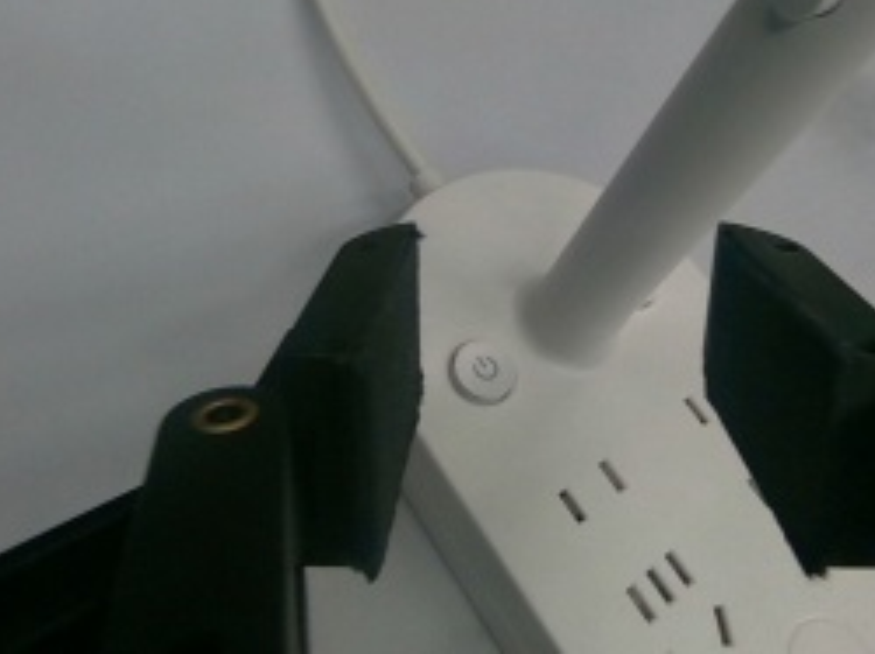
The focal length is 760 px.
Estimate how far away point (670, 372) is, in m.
0.196
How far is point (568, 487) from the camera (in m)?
0.170
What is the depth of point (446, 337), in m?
0.182
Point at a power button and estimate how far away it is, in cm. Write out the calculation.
Pixel: (484, 375)
Endpoints: (455, 348), (505, 398)
Size in the image = sqrt((505 - 455)**2 + (398 - 348)**2) = 71 px
Actual size ~ 1.6 cm
Distance = focal length * actual size / size in the image = 760 * 1.6 / 71 = 17.1 cm
